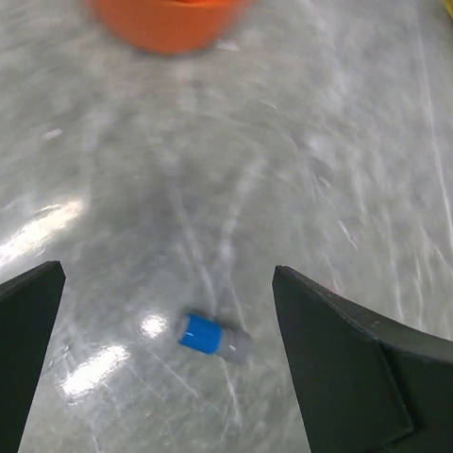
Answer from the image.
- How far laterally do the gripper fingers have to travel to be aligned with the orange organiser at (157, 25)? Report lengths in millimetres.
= 14 to the left
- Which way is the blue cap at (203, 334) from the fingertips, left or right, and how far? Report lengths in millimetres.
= 23 to the right
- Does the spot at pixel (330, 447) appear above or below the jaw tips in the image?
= below
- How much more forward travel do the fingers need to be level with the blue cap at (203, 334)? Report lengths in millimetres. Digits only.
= 47
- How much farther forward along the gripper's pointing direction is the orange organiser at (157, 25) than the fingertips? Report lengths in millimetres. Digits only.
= 193
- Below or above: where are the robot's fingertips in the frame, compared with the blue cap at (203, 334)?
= above
